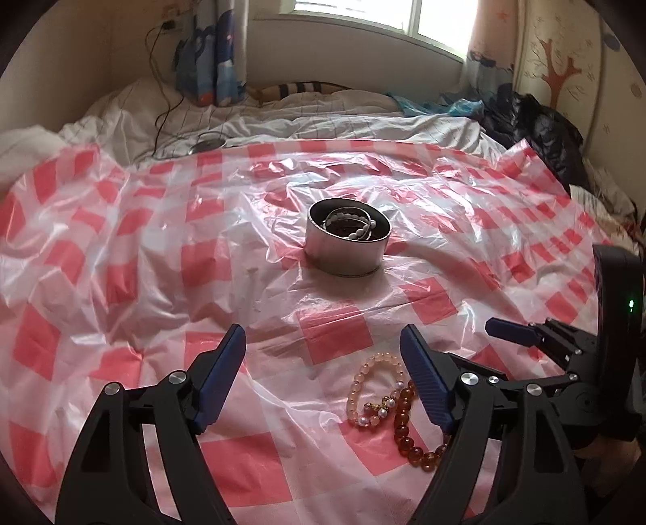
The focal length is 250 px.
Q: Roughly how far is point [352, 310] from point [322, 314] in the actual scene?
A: 3 centimetres
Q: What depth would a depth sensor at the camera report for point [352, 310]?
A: 23 centimetres
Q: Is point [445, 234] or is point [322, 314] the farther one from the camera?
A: point [445, 234]
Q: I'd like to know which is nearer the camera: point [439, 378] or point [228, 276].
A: point [439, 378]
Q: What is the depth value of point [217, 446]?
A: 13 centimetres
